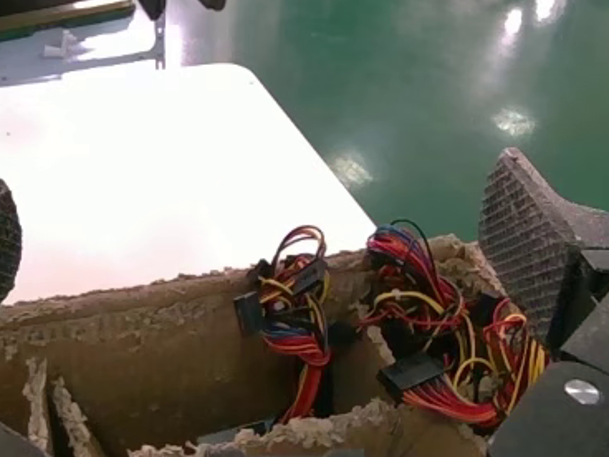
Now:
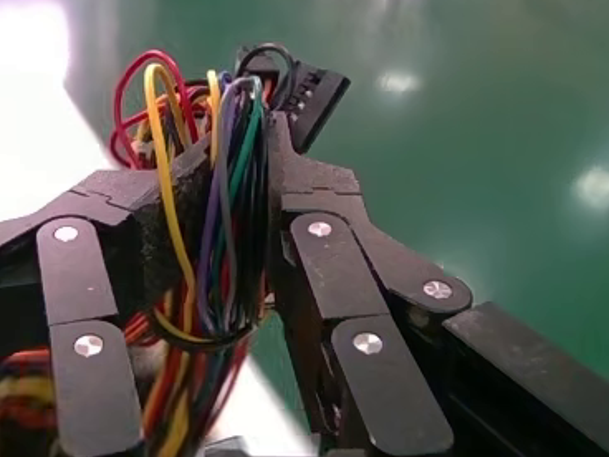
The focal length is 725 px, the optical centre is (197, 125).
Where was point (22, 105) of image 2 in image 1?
[239, 103]
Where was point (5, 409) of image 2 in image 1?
[389, 306]
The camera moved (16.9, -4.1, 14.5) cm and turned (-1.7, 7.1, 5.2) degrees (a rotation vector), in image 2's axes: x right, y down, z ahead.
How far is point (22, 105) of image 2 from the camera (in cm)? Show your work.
Same point in image 1: (239, 103)
Lens distortion: small
Corrected for the turn = (239, 103) rotated by (1.7, -7.1, -5.2) degrees = (146, 82)
Parallax in x = 146 − 22 = 124 px
Pixels from centre = 146 − 197 = -51 px
Depth = (focal length × move right − pixels from centre × move ahead) ÷ parallax = (725 × 16.9 − (-51) × 14.5) ÷ 124 = (12252.5 − (-739.5)) ÷ 124 = 12992 ÷ 124 = 104.8 cm
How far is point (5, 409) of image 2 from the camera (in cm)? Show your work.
Same point in image 1: (389, 306)
Lens distortion: small
Corrected for the turn = (389, 306) rotated by (1.7, -7.1, -5.2) degrees = (309, 265)
Parallax in x = 309 − 5 = 304 px
Pixels from centre = 309 − 197 = 112 px
Depth = (focal length × move right − pixels from centre × move ahead) ÷ parallax = (725 × 16.9 − 112 × 14.5) ÷ 304 = (12252.5 − 1624) ÷ 304 = 10628.5 ÷ 304 = 35.0 cm
